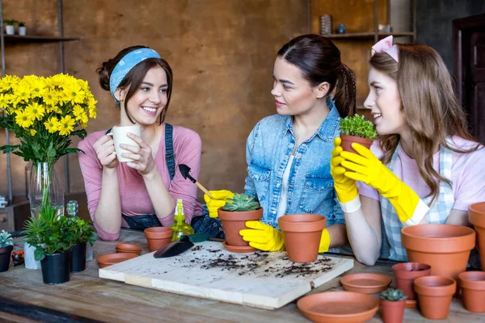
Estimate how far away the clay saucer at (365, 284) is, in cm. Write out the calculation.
Edge pixels: (340, 282), (390, 282)
Real size: about 12.3 cm
Apparent size = 390 - 340 = 50 px
Focal length: about 570 px
Distance from the camera = focal length * real size / apparent size = 570 * 12.3 / 50 = 140.2 cm
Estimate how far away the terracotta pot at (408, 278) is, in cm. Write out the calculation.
Edge pixels: (392, 270), (431, 270)
Real size: about 8.5 cm
Apparent size = 431 - 392 = 39 px
Distance from the camera = focal length * real size / apparent size = 570 * 8.5 / 39 = 124.2 cm
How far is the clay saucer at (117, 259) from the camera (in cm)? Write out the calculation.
Edge pixels: (97, 264), (137, 254)
Real size: about 12.4 cm
Apparent size = sqrt((137 - 97)^2 + (264 - 254)^2) = 41 px
Distance from the camera = focal length * real size / apparent size = 570 * 12.4 / 41 = 172.4 cm
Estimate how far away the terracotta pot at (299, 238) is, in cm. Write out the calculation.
Edge pixels: (302, 213), (302, 263)
Real size: about 13.2 cm
Apparent size = 263 - 213 = 50 px
Distance from the camera = focal length * real size / apparent size = 570 * 13.2 / 50 = 150.5 cm
